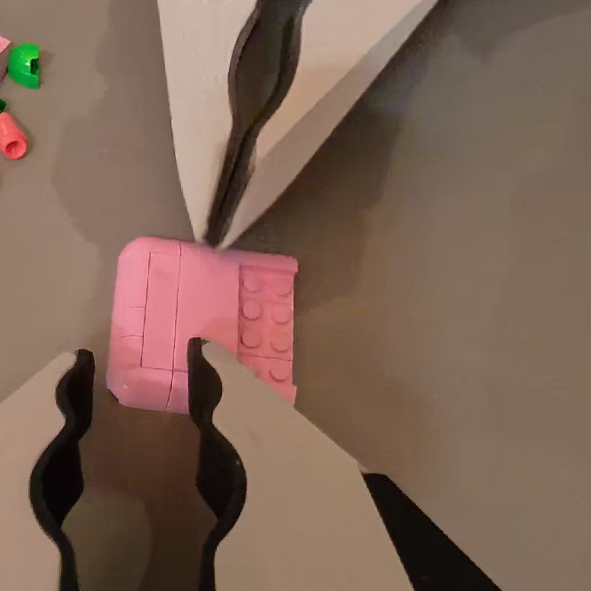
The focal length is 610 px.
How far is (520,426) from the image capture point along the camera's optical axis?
0.622 ft

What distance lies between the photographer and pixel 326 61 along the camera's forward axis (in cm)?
14.5

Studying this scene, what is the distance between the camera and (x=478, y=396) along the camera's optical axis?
0.621ft

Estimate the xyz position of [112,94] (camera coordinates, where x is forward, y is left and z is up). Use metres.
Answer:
(0.192, 0.057, 0.058)

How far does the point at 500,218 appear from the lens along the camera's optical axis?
221mm

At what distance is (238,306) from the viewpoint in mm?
167

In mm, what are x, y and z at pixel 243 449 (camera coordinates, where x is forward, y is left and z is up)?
(99, 9, -26)

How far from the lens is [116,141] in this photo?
0.185 meters

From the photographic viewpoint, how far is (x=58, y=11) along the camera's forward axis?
198mm

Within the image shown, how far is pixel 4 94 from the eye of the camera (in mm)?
178

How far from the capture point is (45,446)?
9.2cm
